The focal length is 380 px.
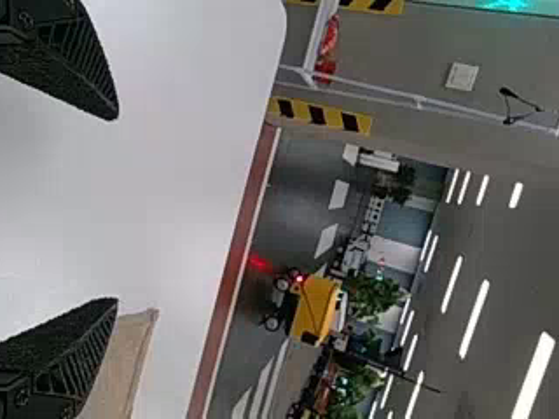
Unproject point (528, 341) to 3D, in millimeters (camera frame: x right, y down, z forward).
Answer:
(2594, 1378, 4015)

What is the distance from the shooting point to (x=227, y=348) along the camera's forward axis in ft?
11.876

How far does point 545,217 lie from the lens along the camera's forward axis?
178.80 inches

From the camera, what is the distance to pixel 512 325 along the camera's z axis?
4.545 metres

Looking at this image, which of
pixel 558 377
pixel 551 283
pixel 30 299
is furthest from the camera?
pixel 551 283

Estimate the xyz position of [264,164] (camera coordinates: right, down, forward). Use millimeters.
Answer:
(-124, -363, 3090)

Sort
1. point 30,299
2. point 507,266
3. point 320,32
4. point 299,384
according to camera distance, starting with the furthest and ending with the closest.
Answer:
point 299,384 → point 507,266 → point 320,32 → point 30,299

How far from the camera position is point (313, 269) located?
7.139 m

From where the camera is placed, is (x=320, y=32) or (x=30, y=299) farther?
(x=320, y=32)

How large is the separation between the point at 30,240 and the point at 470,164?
96.15 inches

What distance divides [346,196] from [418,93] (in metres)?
6.693

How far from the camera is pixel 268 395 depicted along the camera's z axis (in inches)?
242.12

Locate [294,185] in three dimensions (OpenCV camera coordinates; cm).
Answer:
(16.1, -26.3, 423.9)

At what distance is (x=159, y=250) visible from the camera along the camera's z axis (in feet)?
1.359

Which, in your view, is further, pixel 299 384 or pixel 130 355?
pixel 299 384

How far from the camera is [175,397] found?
0.560 meters

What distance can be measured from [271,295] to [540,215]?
11.320 feet

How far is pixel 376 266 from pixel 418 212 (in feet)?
8.291

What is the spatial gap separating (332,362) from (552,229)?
1008.6cm

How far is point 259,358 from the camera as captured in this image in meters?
4.990

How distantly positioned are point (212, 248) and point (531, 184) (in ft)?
8.189

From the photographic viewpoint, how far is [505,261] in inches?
216.74

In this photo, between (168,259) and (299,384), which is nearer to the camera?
(168,259)
